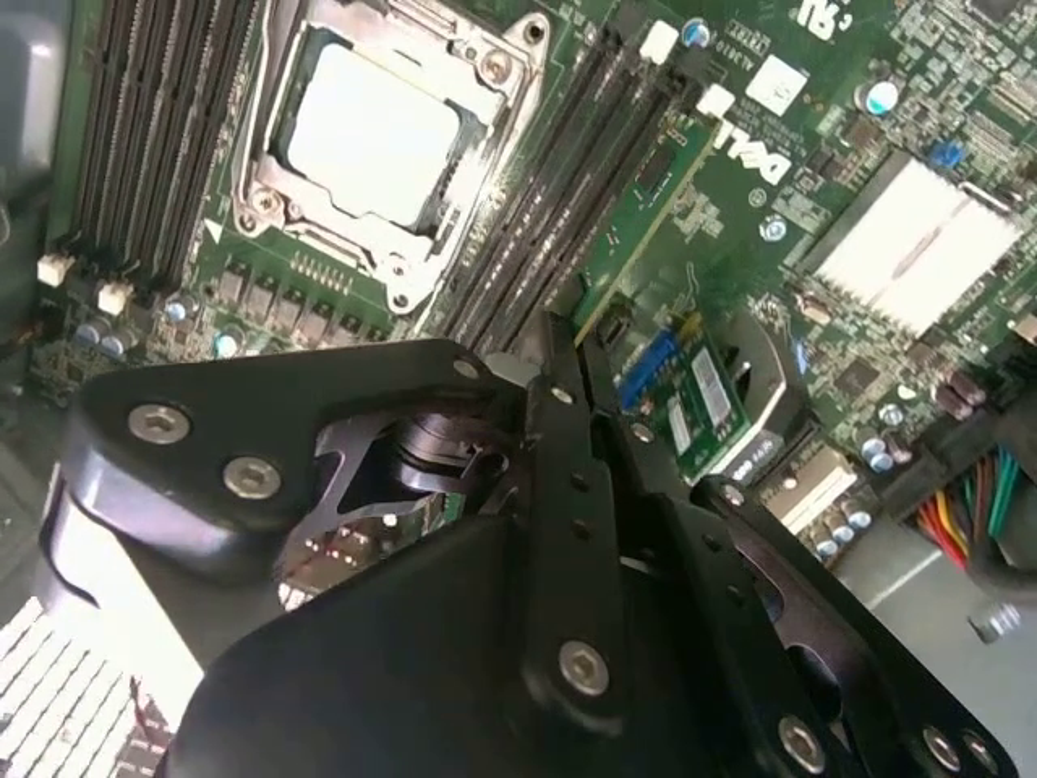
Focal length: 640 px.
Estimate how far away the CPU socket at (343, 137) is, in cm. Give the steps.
True size: about 7.9 cm
Opposite edges: (243, 116), (500, 170)
Size in pixels = sqrt((500 - 243)^2 + (170 - 116)^2) = 263 px
Distance = focal length * true size / size in pixels = 640 * 7.9 / 263 = 19.2 cm
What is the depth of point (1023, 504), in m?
0.21
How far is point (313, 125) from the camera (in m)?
0.19
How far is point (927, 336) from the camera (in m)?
0.21
